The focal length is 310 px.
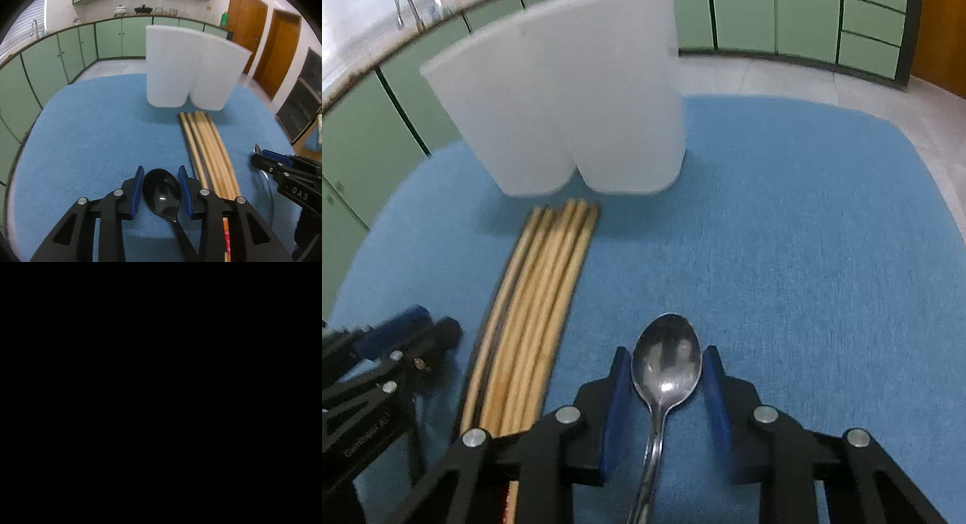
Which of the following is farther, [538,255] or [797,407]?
[538,255]

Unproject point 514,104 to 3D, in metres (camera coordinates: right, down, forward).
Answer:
(-0.075, -0.090, 0.152)

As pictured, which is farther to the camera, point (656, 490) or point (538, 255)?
point (538, 255)

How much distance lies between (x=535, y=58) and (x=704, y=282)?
0.142 m

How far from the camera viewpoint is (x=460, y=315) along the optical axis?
0.563ft

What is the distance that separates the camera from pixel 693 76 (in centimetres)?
142.1

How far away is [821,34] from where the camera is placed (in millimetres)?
1168

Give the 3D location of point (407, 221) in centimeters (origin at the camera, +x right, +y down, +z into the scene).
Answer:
(-25.1, -4.6, 26.0)

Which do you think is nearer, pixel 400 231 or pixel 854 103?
pixel 400 231

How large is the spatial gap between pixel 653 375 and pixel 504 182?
0.178 m

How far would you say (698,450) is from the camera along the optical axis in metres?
0.107

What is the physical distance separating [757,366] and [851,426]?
0.051 m

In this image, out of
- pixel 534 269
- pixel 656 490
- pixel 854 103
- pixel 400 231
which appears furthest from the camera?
pixel 854 103

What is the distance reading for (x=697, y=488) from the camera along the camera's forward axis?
0.320 ft

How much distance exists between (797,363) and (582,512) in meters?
0.114

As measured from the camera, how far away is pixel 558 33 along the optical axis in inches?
4.37

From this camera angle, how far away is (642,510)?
0.301ft

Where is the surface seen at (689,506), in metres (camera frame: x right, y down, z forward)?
(0.016, 0.095, 0.094)

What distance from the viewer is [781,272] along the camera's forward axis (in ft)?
0.473

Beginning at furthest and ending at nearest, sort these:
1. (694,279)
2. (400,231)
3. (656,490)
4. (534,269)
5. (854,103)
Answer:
(854,103), (400,231), (534,269), (694,279), (656,490)

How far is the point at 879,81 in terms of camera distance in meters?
1.199

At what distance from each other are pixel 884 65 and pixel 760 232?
192.2cm

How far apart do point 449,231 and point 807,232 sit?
26.1 cm
